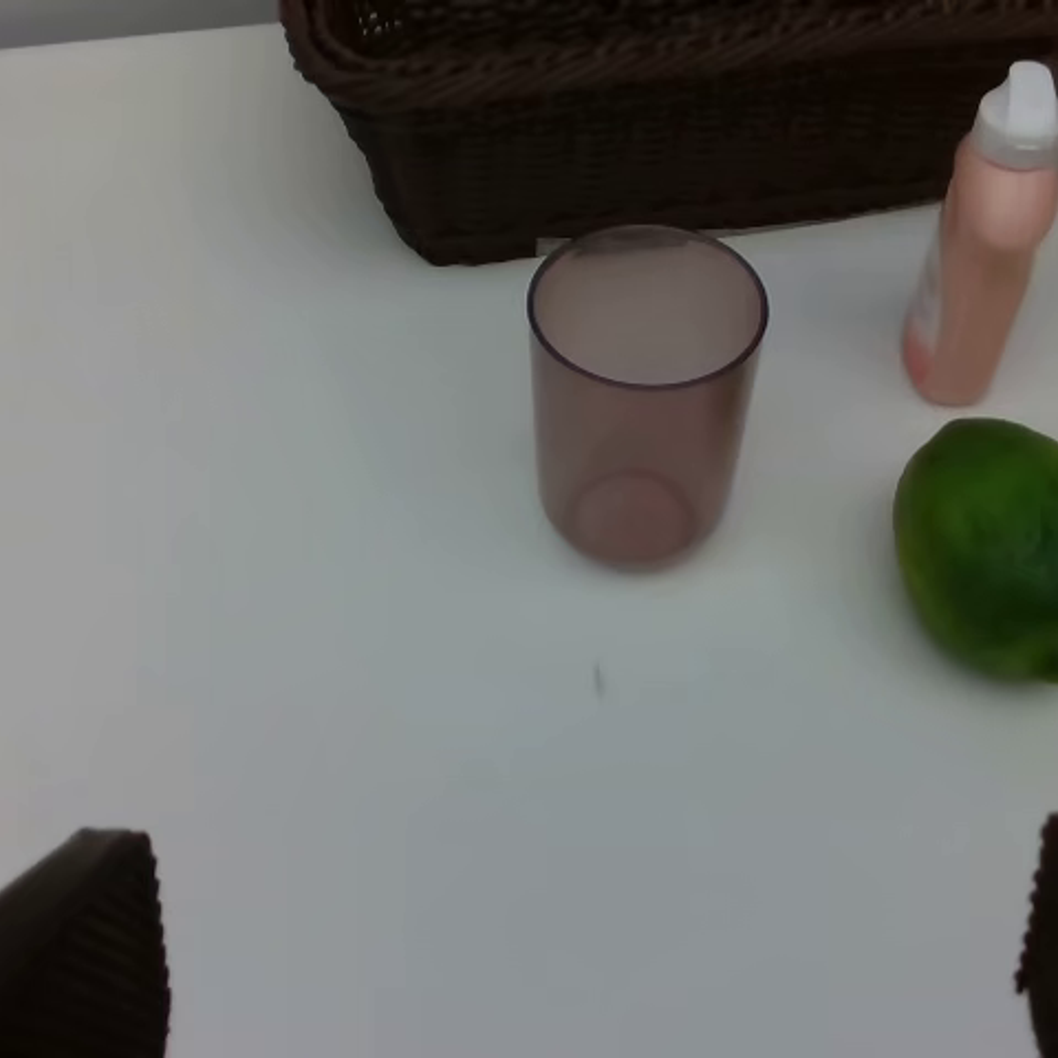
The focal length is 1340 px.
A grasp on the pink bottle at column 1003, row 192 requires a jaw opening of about 1.3 inches.
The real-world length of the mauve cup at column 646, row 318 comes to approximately 4.4 inches.
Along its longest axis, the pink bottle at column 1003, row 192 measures 5.0 inches.
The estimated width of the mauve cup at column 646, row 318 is 2.6 inches.
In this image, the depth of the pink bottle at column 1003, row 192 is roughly 17.2 inches.
